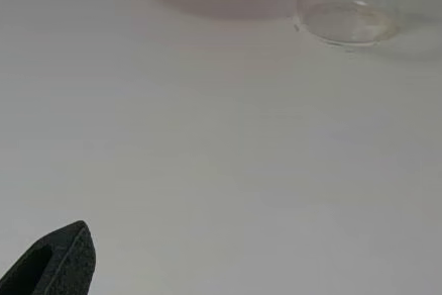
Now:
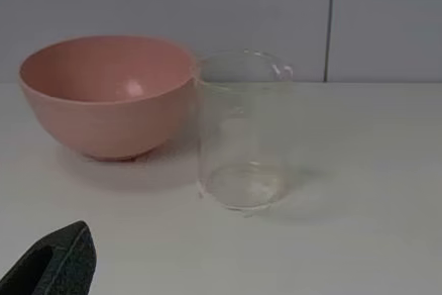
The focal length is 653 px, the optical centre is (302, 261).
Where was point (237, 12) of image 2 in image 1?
out of view
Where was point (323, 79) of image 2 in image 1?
out of view
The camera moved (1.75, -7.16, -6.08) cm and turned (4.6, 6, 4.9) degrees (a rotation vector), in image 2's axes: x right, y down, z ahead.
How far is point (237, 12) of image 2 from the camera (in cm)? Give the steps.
Same point in image 1: out of view, so can't triangulate
Estimated depth ≈ 67.2 cm
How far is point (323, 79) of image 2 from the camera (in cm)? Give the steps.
Same point in image 1: out of view, so can't triangulate
Estimated depth ≈ 73.4 cm
